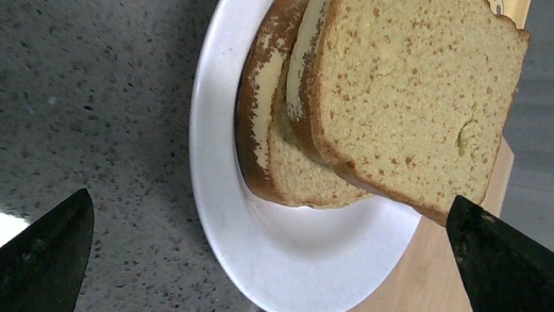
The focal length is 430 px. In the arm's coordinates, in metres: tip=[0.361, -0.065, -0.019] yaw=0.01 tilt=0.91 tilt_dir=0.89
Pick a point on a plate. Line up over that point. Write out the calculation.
Plate: pixel (306, 263)
Spot straight below the gripper: (113, 204)
Offset right in the picture ≈ 0.100 m
Offset up in the picture ≈ -0.029 m
Picture right, in the arm's axes = (cos(yaw), sin(yaw)) = (cos(0.01), sin(0.01)) = (1.000, 0.010)
Picture up, in the arm's axes = (-sin(yaw), cos(yaw)) = (-0.010, 1.000)
Move = offset right · picture right + offset up · picture up = 0.100 · (1.000, 0.010) + (-0.029) · (-0.010, 1.000) = (0.100, -0.028) m
Target = tip + move = (0.361, -0.065) + (0.100, -0.028) = (0.461, -0.093) m
Length of the move = √(0.100² + (-0.028)²) = 0.104 m
Lined up already (within 0.02 m)? 0.104 ≥ 0.02, so no
